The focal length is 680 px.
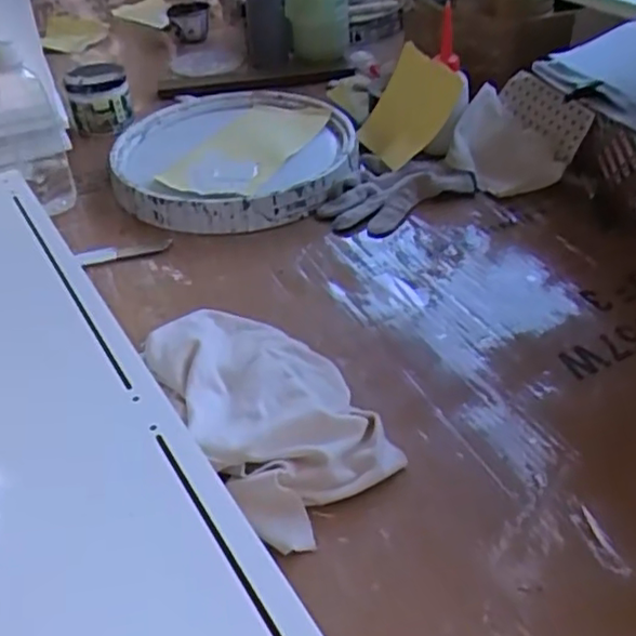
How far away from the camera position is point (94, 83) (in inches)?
34.94

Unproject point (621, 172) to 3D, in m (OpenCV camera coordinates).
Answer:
(0.297, -0.143, 0.667)

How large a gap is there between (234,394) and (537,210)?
0.39m

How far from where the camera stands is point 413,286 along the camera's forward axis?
0.62 meters

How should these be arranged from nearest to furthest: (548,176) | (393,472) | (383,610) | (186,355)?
1. (383,610)
2. (393,472)
3. (186,355)
4. (548,176)

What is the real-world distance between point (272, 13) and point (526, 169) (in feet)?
1.65

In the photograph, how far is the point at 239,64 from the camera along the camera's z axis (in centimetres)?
106.1

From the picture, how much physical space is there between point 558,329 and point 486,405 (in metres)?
0.11

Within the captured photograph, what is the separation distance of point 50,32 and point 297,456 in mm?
1089

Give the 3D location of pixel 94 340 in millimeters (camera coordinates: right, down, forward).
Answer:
(-167, 17, 509)

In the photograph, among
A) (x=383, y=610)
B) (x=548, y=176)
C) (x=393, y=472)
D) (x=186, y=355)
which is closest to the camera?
(x=383, y=610)

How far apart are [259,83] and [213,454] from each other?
0.63m

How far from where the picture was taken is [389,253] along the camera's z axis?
0.67m

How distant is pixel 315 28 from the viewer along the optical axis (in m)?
0.97

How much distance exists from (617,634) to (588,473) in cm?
11.0

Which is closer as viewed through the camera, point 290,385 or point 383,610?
point 383,610

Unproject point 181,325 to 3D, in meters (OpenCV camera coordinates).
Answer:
(-0.116, 0.006, 0.578)

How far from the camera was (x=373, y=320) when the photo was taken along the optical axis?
1.976 ft

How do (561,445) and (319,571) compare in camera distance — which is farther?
(561,445)

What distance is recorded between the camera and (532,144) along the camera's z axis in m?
0.72

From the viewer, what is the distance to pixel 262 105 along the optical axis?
88.8 centimetres

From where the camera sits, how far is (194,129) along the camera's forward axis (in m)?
0.90
